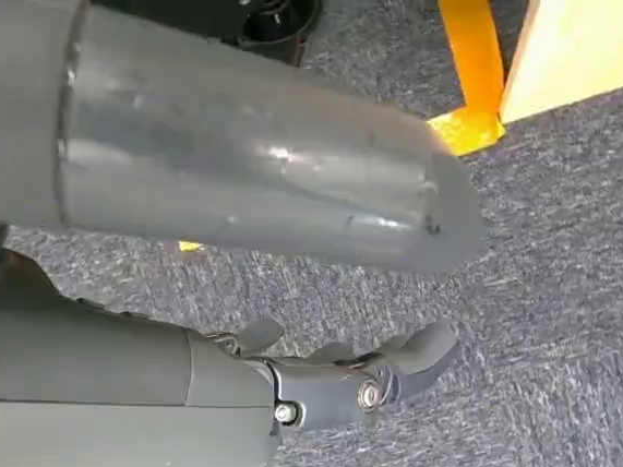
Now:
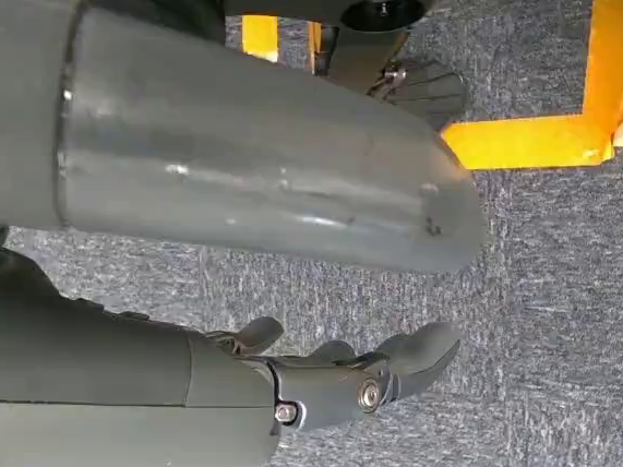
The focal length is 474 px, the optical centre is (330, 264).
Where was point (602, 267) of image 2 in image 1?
[533, 228]
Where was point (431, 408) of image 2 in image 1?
[429, 417]
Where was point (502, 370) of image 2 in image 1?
[481, 353]
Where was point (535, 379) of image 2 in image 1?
[513, 351]
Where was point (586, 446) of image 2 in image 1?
[582, 398]
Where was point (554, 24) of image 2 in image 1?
[418, 41]
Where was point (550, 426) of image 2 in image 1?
[543, 391]
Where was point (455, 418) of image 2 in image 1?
[455, 418]
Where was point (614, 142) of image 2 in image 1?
[502, 120]
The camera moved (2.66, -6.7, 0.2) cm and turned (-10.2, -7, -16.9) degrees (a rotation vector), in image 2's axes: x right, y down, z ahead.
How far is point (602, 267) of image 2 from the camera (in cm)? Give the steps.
Match in image 1: (533, 228)
Lens distortion: small
Corrected for the turn = (533, 228) rotated by (10.2, 7, 16.9) degrees = (625, 213)
Parallax in y = 213 - 267 = -54 px
Pixels from centre = 213 - 264 = -51 px
Depth = (focal length * move down - pixels from centre * move ahead) / parallax = (474 * (-6.7) - (-51) * 0.2) / (-54) = (-3175.8 - (-10.2)) / (-54) = -3165.6 / (-54) = 58.6 cm
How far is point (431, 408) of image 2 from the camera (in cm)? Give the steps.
Match in image 1: (429, 417)
Lens distortion: small
Corrected for the turn = (429, 417) rotated by (10.2, 7, 16.9) degrees = (448, 362)
Parallax in y = 362 - 408 = -46 px
Pixels from centre = 362 - 264 = 98 px
Depth = (focal length * move down - pixels from centre * move ahead) / parallax = (474 * (-6.7) - 98 * 0.2) / (-46) = (-3175.8 - 19.6) / (-46) = -3195.4 / (-46) = 69.5 cm
